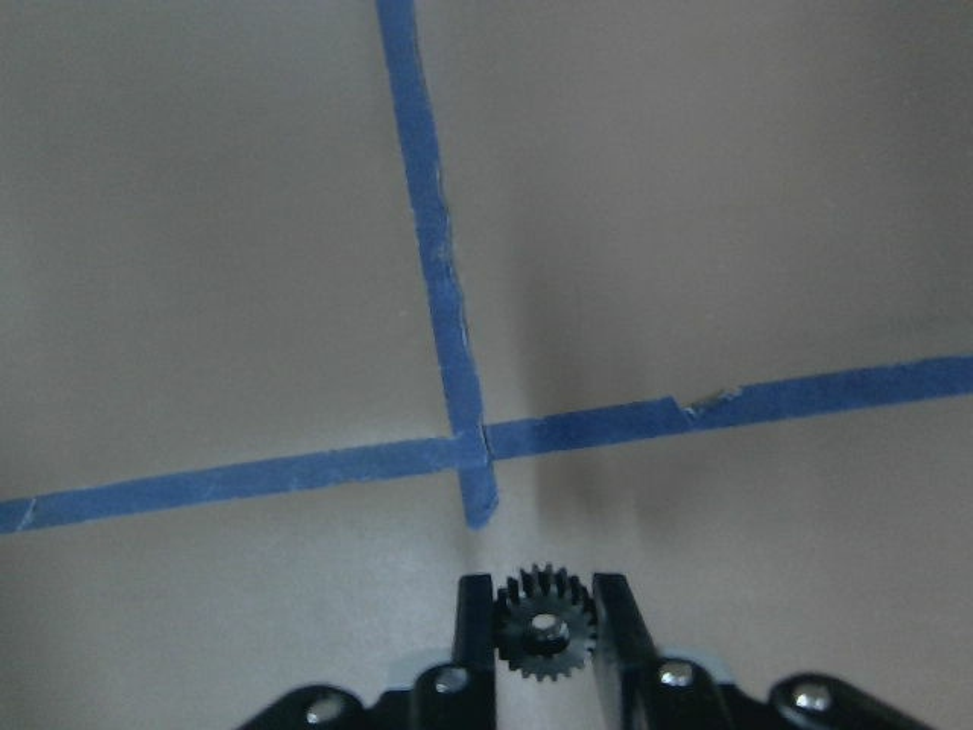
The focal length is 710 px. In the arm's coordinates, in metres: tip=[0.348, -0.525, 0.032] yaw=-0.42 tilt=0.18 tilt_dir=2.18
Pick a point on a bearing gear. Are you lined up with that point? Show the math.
Bearing gear: pixel (545, 631)
Where the gripper would land: (551, 576)
Error right in the picture ~ 0.002 m
Error up in the picture ~ 0.004 m
Picture right, in the arm's axes = (cos(yaw), sin(yaw)) = (cos(-0.42), sin(-0.42)) = (0.913, -0.408)
Picture up, in the arm's axes = (-sin(yaw), cos(yaw)) = (0.408, 0.913)
Move = error right * picture right + error up * picture up = 0.002 * (0.913, -0.408) + 0.004 * (0.408, 0.913) = (0.003, 0.003) m
New position = tip + move = (0.348, -0.525) + (0.003, 0.003) = (0.351, -0.522) m
Length of the move = sqrt(0.003**2 + 0.003**2) = 0.004 m
Lined up (within 0.02 m)? 0.004 < 0.02, so yes
